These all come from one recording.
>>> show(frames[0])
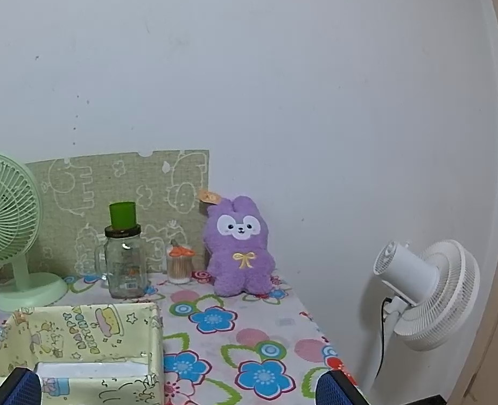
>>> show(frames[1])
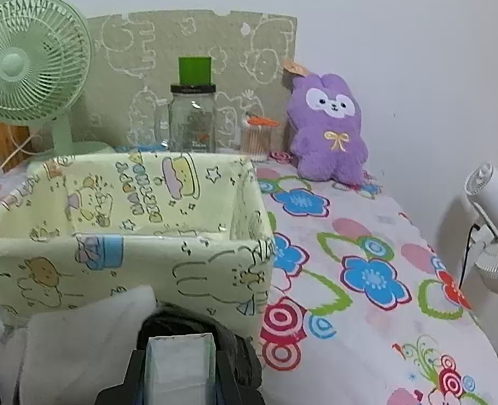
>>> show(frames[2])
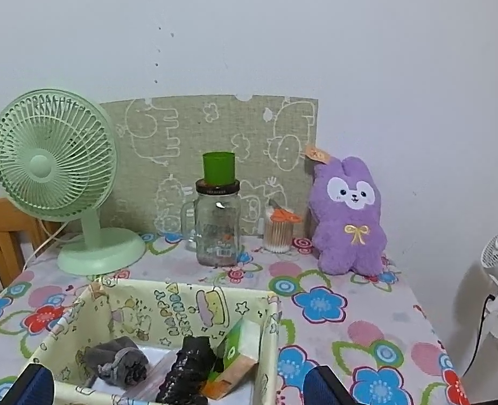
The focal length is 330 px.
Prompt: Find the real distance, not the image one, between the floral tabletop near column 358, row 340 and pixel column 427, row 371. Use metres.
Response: Around 0.105 metres.

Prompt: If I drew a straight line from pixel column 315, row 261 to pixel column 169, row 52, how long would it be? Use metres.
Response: Around 0.468 metres.

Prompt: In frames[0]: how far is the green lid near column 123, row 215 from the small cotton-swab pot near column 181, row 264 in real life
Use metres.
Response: Around 0.166 metres.

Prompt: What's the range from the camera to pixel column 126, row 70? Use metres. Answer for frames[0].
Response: Around 0.666 metres.

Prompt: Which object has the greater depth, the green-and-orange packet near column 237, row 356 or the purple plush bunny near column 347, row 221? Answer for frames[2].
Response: The purple plush bunny.

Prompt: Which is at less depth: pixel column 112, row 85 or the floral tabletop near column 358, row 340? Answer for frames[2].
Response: The floral tabletop near column 358, row 340.

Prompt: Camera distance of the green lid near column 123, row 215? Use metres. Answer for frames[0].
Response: Around 0.588 metres.

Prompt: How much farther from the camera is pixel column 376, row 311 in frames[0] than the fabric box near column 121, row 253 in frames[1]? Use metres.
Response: 0.749 metres.

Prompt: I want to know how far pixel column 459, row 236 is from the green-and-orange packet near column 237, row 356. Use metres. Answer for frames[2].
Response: Around 0.680 metres.

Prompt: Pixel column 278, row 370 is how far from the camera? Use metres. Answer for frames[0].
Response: Around 0.412 metres.

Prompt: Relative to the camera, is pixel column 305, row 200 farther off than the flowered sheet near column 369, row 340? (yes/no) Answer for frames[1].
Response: Yes.

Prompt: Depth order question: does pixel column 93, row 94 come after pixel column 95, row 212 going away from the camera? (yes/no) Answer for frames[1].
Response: Yes.

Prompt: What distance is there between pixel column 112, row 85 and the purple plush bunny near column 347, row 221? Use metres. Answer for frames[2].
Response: Around 0.502 metres.

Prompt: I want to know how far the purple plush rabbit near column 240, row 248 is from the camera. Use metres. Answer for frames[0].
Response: Around 0.654 metres.

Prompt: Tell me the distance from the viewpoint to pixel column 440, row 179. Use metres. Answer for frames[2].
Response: Around 0.649 metres.

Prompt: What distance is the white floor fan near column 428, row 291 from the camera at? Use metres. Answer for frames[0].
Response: Around 0.696 metres.

